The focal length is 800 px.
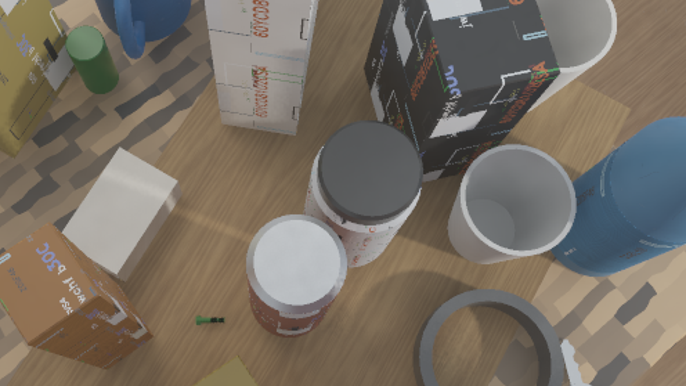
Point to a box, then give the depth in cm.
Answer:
[65,300], 34.6 cm

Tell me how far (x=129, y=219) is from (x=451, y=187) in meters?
0.225

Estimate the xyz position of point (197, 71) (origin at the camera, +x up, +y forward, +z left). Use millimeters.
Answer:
(90, 584, 107)

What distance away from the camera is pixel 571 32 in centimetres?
55.3

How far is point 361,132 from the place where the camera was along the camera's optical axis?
0.440m

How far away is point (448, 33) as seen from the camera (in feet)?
1.379

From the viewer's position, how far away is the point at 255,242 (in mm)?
417

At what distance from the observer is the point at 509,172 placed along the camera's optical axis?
0.530m

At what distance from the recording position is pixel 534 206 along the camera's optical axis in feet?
1.767

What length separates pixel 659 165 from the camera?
43.4 cm

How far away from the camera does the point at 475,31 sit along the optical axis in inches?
16.62

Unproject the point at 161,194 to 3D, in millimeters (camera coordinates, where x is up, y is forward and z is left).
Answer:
(-1, 521, 120)

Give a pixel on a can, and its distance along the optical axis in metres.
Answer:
(293,274), 0.413 metres
